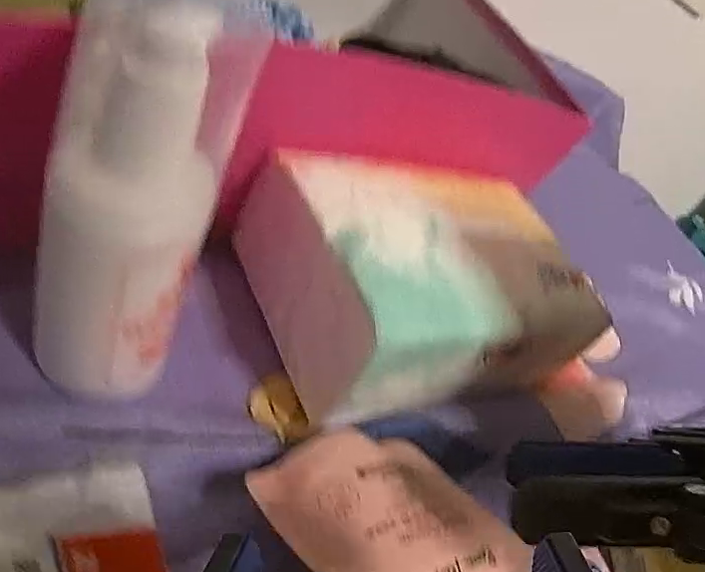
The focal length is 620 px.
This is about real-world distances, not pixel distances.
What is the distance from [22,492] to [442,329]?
130 mm

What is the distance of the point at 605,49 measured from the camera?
557 mm

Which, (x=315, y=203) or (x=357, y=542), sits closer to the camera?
(x=357, y=542)

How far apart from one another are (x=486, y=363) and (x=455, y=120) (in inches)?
3.85

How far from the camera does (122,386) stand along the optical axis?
0.173 m

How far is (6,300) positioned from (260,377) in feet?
0.307

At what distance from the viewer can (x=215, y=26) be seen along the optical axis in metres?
0.127

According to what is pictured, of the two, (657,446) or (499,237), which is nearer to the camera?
(657,446)

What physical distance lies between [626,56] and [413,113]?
471 millimetres

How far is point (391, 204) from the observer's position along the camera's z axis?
8.31 inches

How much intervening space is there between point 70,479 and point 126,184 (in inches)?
3.12

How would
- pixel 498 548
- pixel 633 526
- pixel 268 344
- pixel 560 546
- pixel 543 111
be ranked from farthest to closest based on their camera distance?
pixel 543 111 → pixel 268 344 → pixel 498 548 → pixel 633 526 → pixel 560 546

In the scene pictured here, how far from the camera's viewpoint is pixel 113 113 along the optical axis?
0.414ft

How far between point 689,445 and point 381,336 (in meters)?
0.116

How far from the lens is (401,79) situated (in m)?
0.210

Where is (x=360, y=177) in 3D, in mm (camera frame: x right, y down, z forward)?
(3, -39, 217)

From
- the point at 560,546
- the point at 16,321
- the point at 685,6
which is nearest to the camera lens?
the point at 560,546

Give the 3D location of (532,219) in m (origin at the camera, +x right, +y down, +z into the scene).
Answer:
(0.079, -0.031, 0.263)

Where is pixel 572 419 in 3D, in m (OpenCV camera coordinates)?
(0.096, 0.056, 0.250)

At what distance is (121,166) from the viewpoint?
132mm

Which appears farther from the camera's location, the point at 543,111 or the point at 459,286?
the point at 543,111

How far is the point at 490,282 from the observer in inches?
8.19

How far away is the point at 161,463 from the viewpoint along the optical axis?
0.165 m
